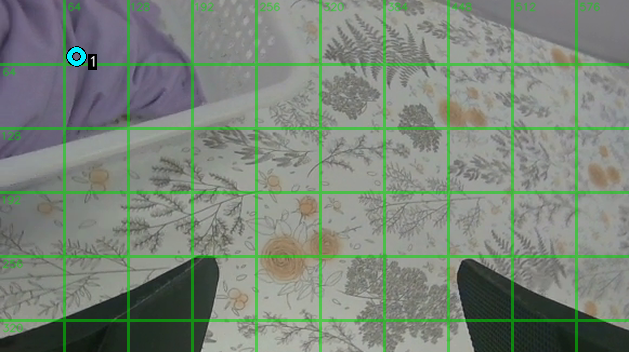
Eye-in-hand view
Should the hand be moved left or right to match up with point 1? Left
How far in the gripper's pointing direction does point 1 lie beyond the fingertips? 20.0 centimetres
